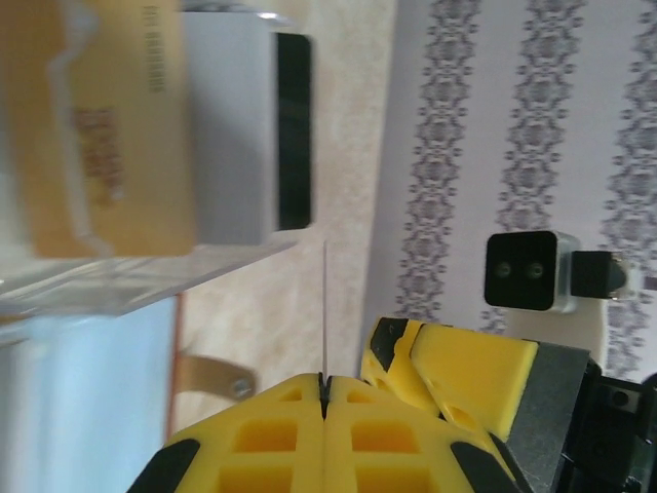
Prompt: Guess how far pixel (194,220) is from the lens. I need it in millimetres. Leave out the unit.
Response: 147

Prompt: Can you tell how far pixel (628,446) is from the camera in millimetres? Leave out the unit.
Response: 150

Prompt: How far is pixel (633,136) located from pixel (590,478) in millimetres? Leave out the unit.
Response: 535

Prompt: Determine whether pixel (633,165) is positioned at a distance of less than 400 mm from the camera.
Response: no

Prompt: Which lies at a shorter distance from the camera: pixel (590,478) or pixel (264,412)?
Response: pixel (264,412)

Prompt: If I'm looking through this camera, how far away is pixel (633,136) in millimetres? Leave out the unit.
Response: 522

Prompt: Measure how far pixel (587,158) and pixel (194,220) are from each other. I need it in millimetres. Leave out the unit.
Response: 578

